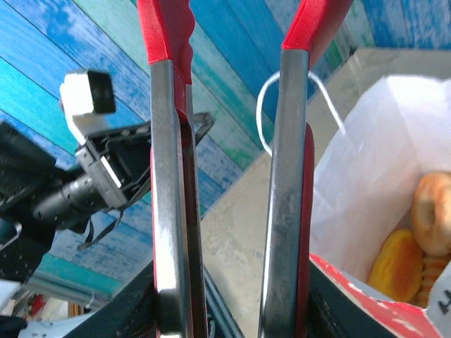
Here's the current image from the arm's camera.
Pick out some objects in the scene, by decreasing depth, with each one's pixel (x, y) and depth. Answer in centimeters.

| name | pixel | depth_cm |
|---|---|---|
| yellow bread roll | [396, 272] | 36.5 |
| white paper bag | [398, 132] | 32.8 |

